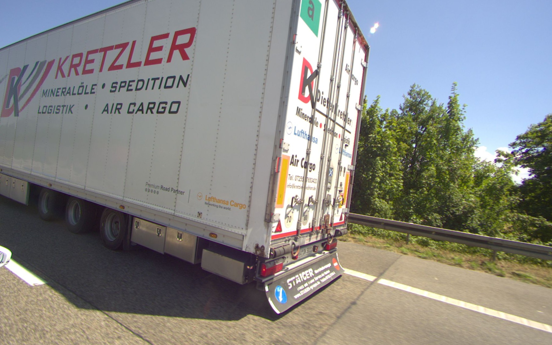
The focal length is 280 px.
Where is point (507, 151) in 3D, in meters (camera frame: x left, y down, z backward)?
(-11.26, -1.33, -13.86)

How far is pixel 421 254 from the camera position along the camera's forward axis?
290 inches

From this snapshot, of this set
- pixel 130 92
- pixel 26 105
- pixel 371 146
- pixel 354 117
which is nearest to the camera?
pixel 354 117

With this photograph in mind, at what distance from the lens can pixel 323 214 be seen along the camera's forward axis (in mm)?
2647

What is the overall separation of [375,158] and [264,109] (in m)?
1.34

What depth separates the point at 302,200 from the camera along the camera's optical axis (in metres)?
2.78

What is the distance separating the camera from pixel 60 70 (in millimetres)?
5720

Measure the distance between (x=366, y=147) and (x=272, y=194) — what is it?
41.0 inches

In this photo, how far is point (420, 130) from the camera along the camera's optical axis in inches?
659

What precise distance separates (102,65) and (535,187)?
18.0m

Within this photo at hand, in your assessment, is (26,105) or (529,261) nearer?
(26,105)

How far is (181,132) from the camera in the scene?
12.2ft

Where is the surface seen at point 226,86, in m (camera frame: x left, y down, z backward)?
(0.60, -1.07, -3.36)

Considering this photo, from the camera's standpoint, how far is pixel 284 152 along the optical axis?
9.60 feet

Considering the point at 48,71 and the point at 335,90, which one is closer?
the point at 335,90

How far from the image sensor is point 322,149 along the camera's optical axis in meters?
2.70

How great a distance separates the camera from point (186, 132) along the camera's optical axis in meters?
3.67

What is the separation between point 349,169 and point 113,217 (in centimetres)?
403

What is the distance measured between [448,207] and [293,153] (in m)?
9.77

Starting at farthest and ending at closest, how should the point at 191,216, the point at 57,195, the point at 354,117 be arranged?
the point at 57,195 → the point at 191,216 → the point at 354,117

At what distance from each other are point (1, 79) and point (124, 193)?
21.8ft

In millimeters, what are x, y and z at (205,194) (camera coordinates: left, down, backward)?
(878, 164, -3451)

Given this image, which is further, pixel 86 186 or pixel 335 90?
pixel 86 186
